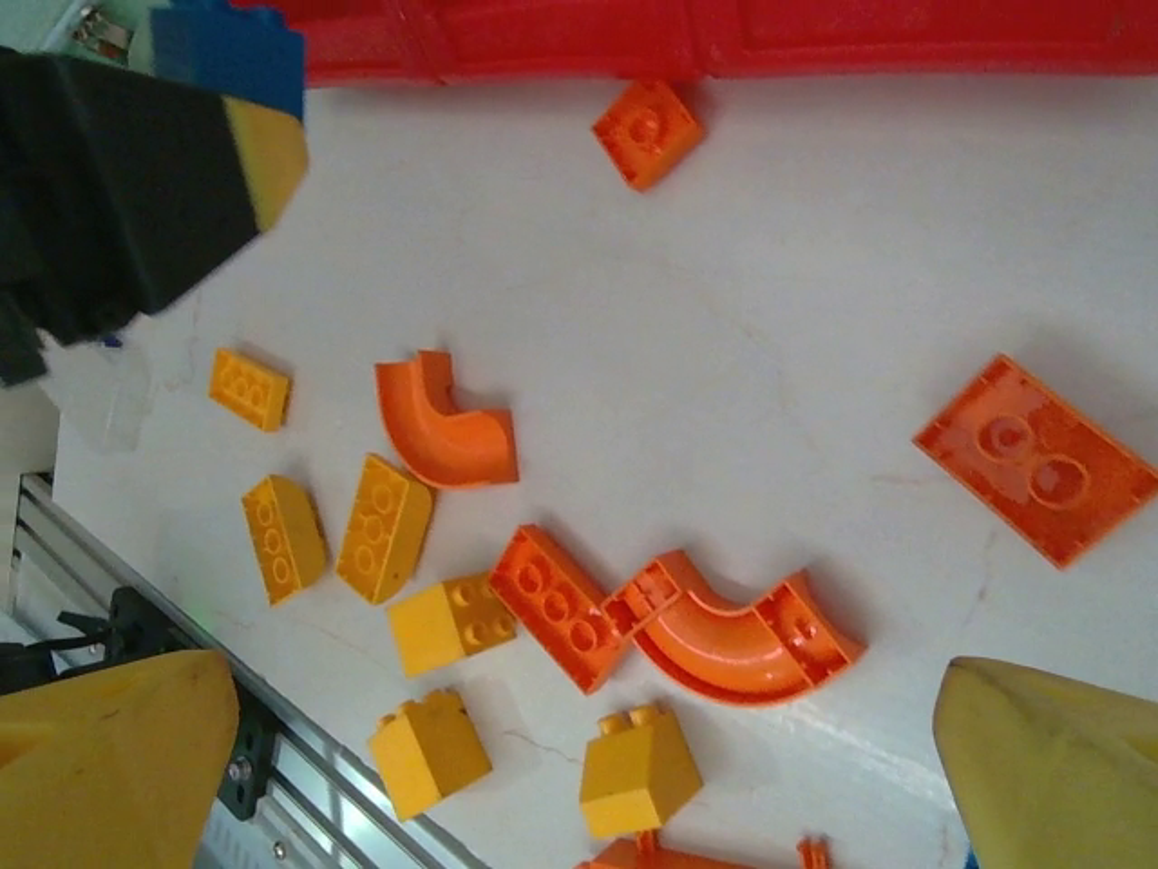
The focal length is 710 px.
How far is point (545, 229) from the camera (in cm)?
29.4
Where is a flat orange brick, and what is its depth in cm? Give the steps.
Location: (1035, 457)
Edge pixels: (997, 511), (1080, 415)
Apparent span = √((1080 - 997)² + (511 - 415)²) = 127 px
Real span ≈ 3.0 cm
Depth = focal length · real span / apparent span = 710 · 3.0 / 127 = 16.8 cm
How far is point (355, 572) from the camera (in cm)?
33.3
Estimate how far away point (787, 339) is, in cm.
23.6
